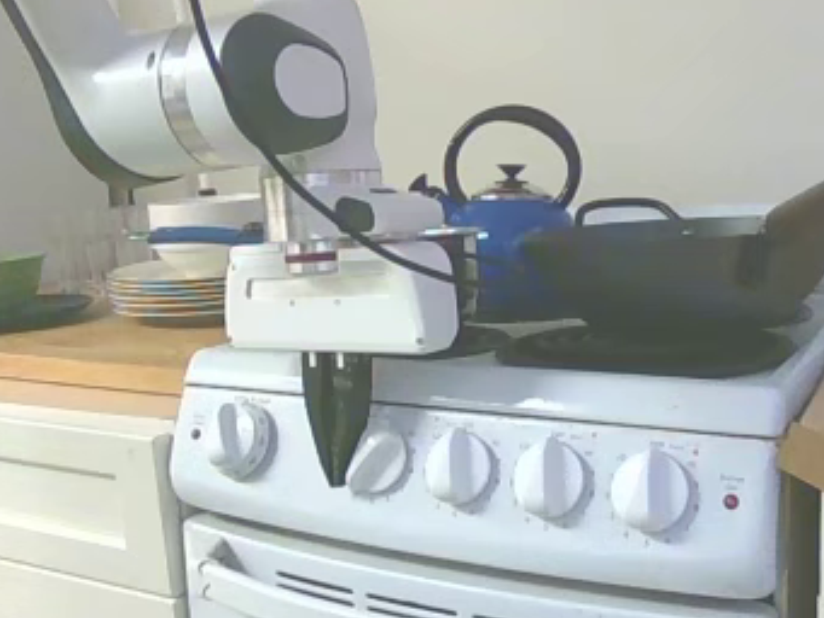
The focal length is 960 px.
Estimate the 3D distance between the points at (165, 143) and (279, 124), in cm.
7.5
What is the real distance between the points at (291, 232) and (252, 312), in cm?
9.6
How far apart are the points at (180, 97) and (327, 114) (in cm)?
8.8
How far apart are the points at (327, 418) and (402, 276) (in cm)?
13.6
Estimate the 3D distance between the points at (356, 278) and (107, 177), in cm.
17.4
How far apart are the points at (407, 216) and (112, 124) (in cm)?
18.9
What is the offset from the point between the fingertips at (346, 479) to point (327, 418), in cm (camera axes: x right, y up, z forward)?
-1.2, 4.5, -1.0
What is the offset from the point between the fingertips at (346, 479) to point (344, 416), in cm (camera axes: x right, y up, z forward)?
0.1, 4.8, -2.0
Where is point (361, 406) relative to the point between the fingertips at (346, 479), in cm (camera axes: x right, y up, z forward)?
1.2, 5.4, -1.1
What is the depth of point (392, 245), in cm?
61.7
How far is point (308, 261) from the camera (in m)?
0.655
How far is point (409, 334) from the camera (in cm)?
62.3
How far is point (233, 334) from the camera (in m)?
0.725
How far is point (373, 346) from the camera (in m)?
0.644
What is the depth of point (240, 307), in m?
0.718
